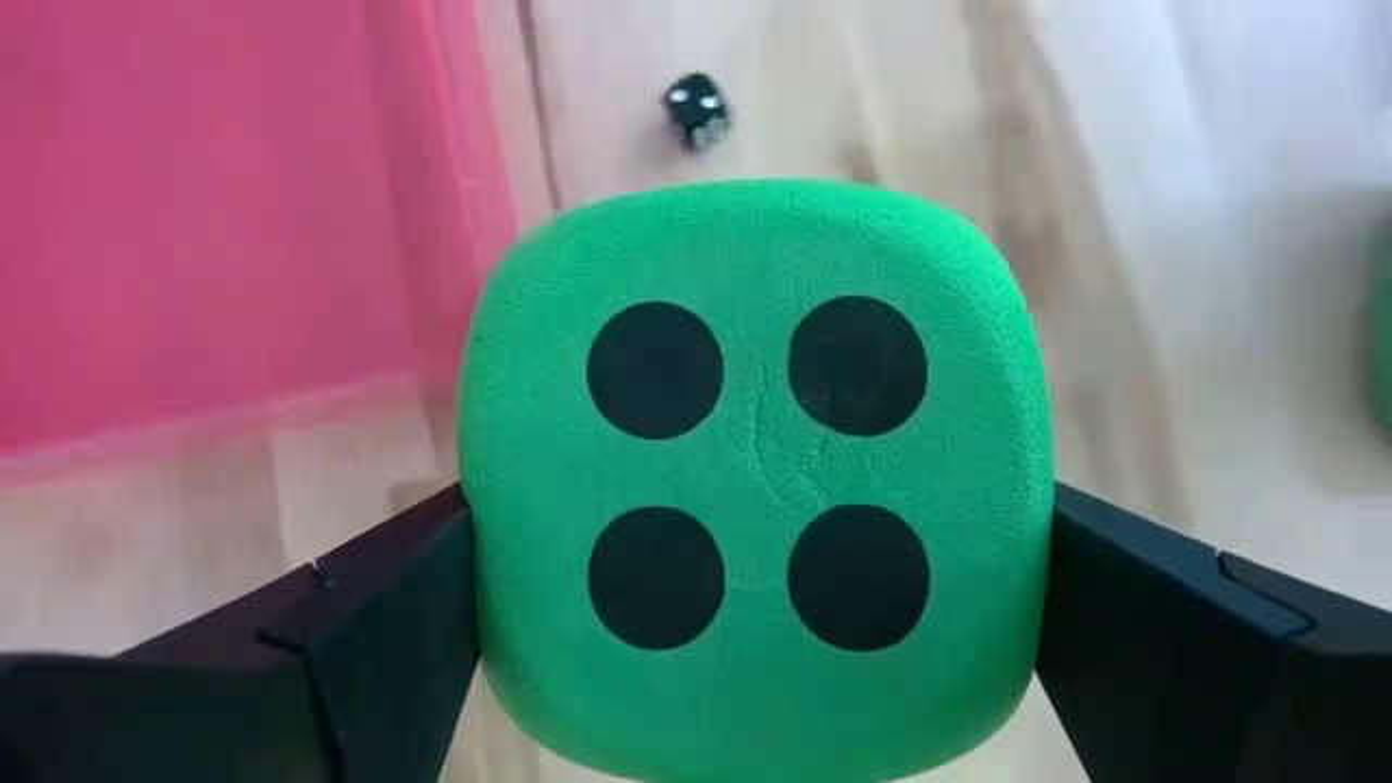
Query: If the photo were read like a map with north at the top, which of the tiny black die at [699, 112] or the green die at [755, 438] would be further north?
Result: The tiny black die
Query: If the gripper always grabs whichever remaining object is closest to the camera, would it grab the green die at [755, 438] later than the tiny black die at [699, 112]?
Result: No
